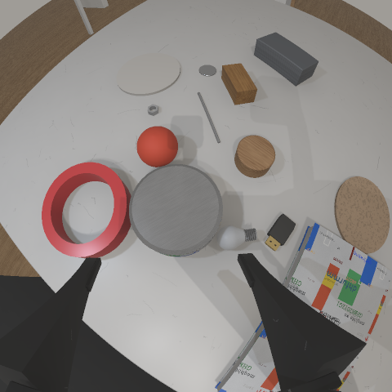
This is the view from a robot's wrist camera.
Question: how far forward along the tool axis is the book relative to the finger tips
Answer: ~28 millimetres.

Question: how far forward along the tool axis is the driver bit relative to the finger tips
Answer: ~176 millimetres.

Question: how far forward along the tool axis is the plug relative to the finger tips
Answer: ~79 millimetres.

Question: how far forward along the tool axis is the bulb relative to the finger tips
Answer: ~71 millimetres.

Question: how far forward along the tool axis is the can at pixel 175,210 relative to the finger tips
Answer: ~81 millimetres.

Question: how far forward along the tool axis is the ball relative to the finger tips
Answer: ~116 millimetres.

